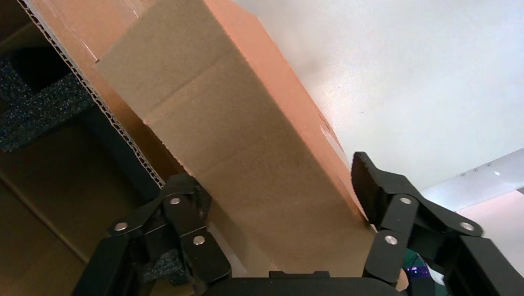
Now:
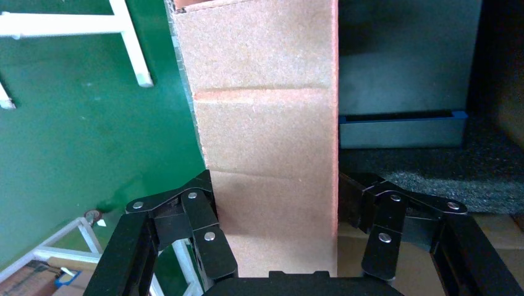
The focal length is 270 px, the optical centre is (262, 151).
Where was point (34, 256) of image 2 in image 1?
out of view
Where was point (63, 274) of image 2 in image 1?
out of view
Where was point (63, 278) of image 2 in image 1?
out of view
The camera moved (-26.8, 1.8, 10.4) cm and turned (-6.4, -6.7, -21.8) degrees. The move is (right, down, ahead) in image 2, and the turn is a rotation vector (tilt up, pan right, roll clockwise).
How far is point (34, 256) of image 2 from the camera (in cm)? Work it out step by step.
Same point in image 1: out of view, so can't triangulate
Estimated depth: about 125.8 cm
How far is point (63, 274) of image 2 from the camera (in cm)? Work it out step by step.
Same point in image 1: out of view, so can't triangulate
Estimated depth: about 115.4 cm
